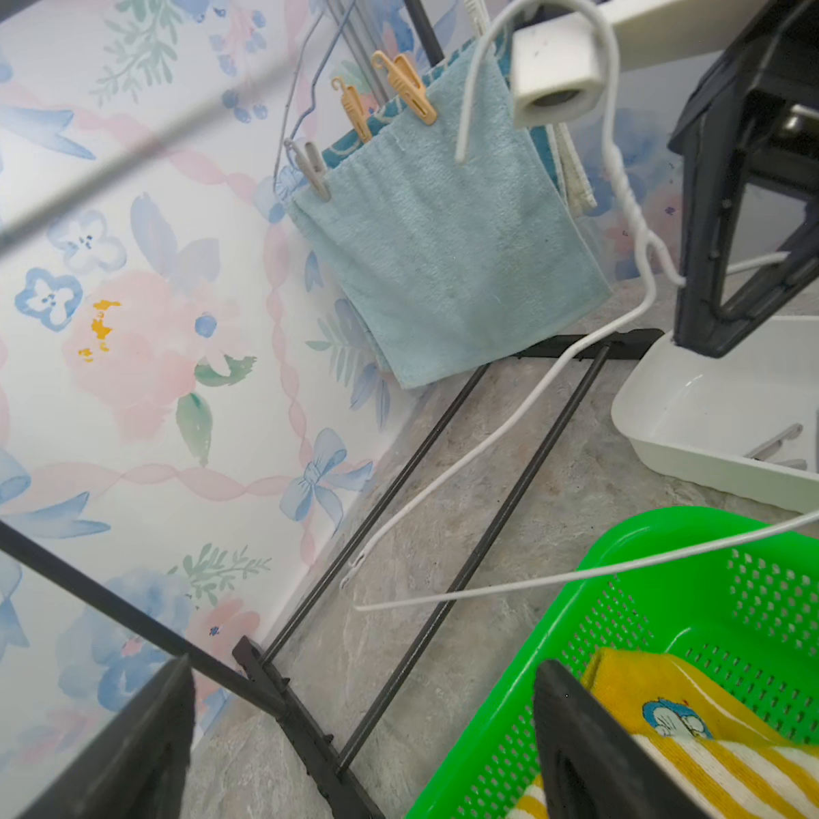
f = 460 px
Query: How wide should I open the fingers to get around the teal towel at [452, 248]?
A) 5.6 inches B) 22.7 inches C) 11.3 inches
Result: C
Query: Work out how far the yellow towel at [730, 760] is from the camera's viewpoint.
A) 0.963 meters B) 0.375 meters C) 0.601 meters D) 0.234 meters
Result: D
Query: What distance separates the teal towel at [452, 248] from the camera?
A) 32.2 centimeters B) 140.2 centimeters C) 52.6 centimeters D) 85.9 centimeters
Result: C
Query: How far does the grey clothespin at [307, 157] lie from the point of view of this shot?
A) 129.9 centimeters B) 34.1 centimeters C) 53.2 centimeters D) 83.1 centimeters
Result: C
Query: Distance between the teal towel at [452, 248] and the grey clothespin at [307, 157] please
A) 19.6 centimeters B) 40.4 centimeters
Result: A
